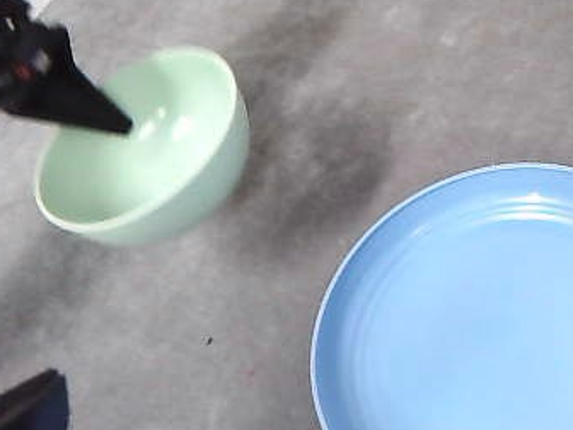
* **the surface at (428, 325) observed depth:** 41 centimetres.
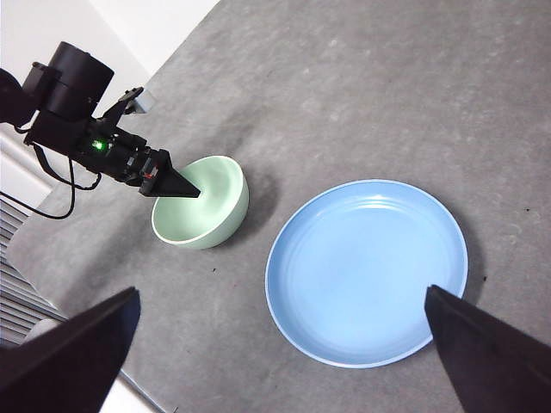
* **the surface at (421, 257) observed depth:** 38 centimetres.
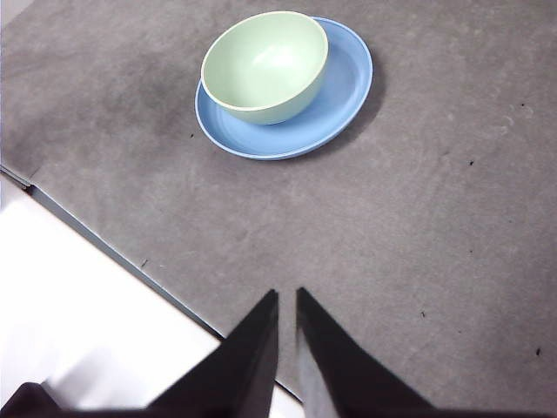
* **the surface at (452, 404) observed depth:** 28 centimetres.
